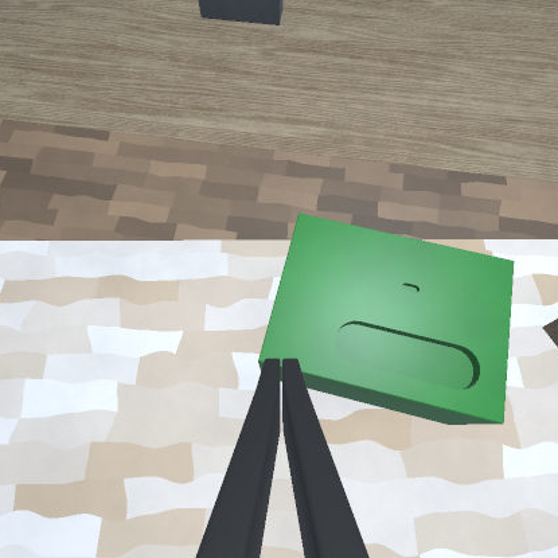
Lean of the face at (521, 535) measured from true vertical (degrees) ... 90 deg
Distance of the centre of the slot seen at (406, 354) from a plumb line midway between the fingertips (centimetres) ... 6.9 cm
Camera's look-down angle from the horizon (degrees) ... 67 deg
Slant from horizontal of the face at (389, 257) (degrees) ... 0 deg
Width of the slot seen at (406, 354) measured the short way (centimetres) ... 2.3 cm
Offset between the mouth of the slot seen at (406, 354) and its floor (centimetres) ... 0.7 cm
